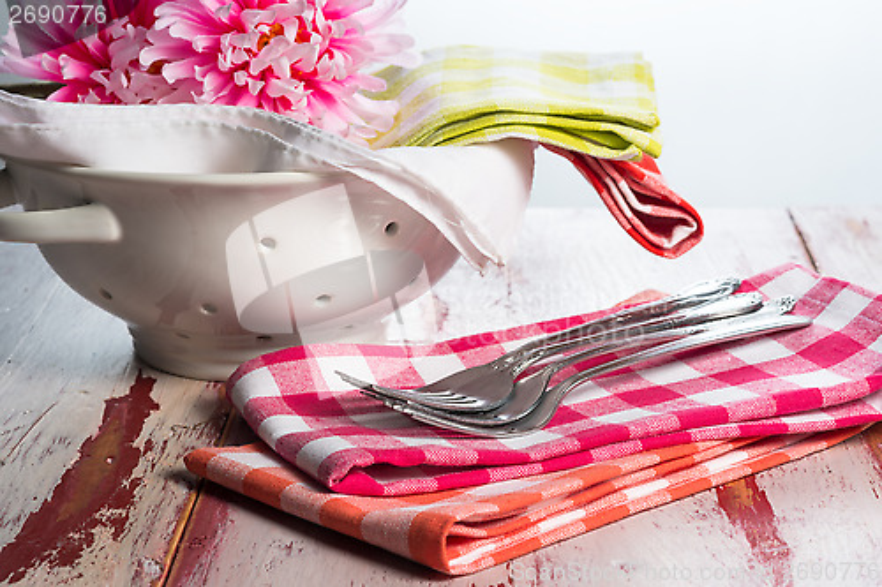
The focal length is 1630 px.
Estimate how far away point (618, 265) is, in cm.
82.9
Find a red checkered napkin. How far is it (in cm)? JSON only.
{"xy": [500, 503], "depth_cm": 54.5}
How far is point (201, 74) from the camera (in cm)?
63.4
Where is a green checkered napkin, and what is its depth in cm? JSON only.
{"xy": [524, 99], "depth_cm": 68.9}
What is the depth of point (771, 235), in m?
0.880
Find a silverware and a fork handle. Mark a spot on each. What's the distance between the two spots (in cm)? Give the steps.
Silverware: at (551, 397), depth ≈ 62.1 cm
Fork handle: at (695, 342), depth ≈ 65.1 cm
Offset across the image ≈ 6.3 cm
Depth offset = 65.1 − 62.1 = 3.0 cm
Straight-line distance = √(offset across the image² + depth offset²) = √(6.3² + 3.0²) = 7.0 cm
